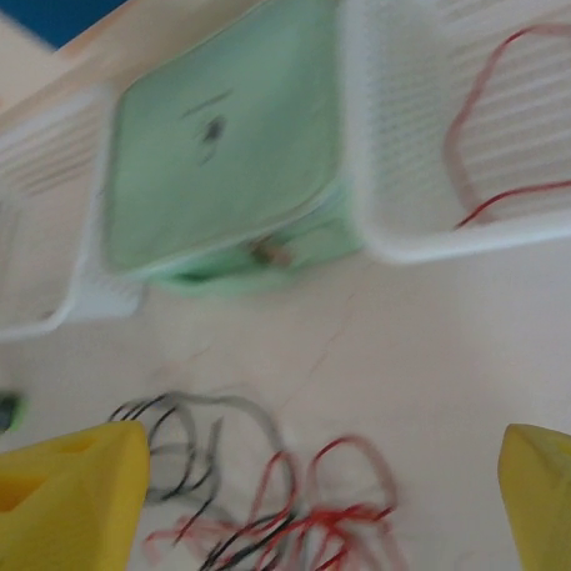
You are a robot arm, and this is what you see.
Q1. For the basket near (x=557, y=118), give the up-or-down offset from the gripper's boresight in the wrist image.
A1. Up: 1.5 centimeters.

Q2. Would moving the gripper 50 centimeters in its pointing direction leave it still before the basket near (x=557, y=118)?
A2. No.

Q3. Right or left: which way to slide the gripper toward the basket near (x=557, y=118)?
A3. Right.

